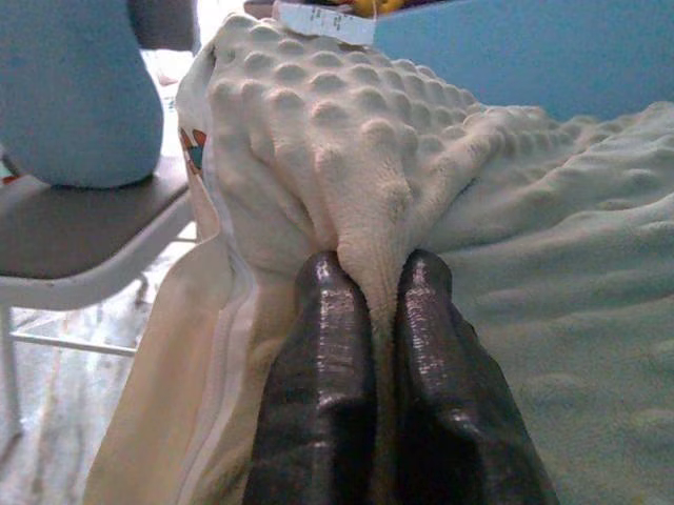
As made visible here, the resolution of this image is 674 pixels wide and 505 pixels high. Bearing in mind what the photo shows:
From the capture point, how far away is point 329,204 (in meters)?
0.093

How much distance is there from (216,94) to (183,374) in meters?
0.085

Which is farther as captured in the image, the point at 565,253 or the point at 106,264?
the point at 106,264

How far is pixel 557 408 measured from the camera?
0.083 meters

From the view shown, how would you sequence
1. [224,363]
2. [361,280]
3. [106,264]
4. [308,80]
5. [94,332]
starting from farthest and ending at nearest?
1. [94,332]
2. [106,264]
3. [308,80]
4. [224,363]
5. [361,280]

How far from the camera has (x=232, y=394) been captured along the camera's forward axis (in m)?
0.091

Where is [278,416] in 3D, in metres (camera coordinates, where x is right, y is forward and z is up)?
(-0.009, 0.059, -0.022)

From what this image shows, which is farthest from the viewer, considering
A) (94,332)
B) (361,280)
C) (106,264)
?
(94,332)

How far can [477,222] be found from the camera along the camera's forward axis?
0.111m

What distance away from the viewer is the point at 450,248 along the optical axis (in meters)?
0.107

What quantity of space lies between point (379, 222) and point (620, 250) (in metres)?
0.063

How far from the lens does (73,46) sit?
0.564m

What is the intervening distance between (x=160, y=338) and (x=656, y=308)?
0.119 m

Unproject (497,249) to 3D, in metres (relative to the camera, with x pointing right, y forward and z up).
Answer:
(0.039, 0.108, 0.001)

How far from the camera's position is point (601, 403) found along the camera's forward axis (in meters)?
0.083

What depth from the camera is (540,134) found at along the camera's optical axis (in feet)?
0.515

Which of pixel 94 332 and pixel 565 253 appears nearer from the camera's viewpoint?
pixel 565 253

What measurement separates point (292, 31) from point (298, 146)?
86 millimetres

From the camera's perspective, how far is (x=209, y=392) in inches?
3.72

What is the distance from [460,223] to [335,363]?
62 mm

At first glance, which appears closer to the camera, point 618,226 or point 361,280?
point 361,280

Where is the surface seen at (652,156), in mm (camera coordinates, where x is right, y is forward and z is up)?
(100, 136, 32)
